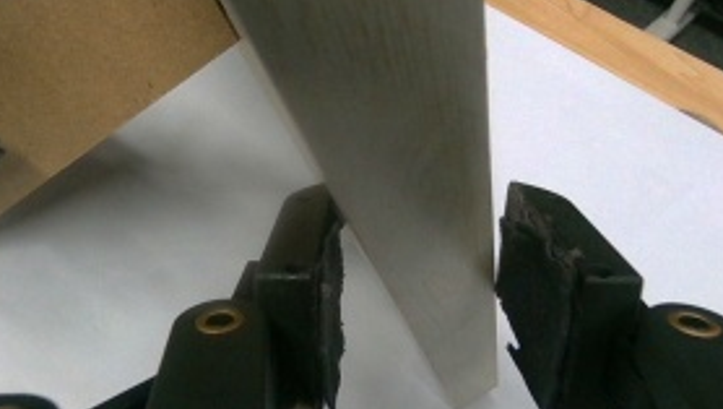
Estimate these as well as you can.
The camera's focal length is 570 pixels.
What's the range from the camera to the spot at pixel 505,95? About 31.0cm.
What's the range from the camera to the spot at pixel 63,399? About 18.5cm.
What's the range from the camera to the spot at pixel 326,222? About 8.8cm.
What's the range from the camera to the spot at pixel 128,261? About 22.0cm.
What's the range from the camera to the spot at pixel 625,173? About 28.3cm.
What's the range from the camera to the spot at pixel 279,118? About 27.7cm.
